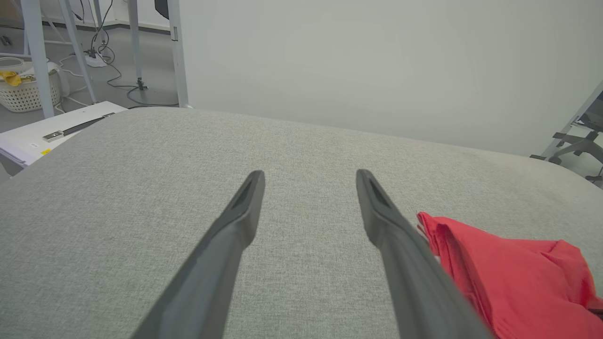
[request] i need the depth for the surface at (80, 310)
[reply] Its depth is about 14.4 cm.
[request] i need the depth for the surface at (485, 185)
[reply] Its depth is about 34.8 cm.
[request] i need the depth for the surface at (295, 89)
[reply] Its depth is about 61.1 cm.
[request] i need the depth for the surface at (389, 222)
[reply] Its depth is about 7.9 cm.
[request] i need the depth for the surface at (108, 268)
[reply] Its depth is about 16.7 cm.
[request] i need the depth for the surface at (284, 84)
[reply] Its depth is about 60.4 cm.
